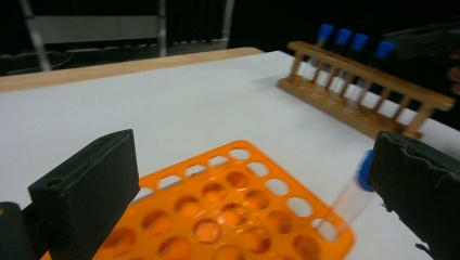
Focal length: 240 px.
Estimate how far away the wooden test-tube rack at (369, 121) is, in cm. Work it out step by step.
Physical size: about 21.3 cm
Edges: (291, 71), (422, 122)
Apparent size = sqrt((422 - 291)^2 + (122 - 71)^2) = 141 px
Distance = focal length * physical size / apparent size = 240 * 21.3 / 141 = 36.3 cm
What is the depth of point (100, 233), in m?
0.066
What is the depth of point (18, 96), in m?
0.307
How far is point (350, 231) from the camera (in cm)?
16.2
